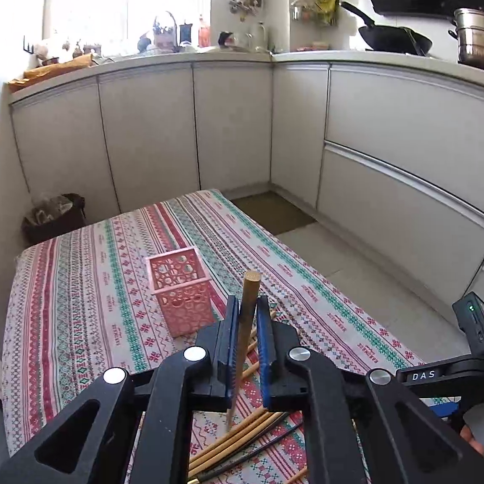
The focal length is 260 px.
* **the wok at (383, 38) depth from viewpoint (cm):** 67.1
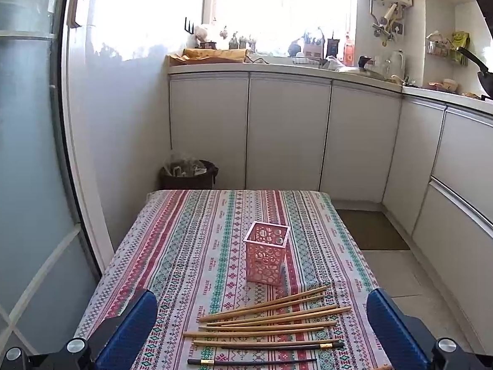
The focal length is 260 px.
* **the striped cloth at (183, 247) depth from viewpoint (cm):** 60.1
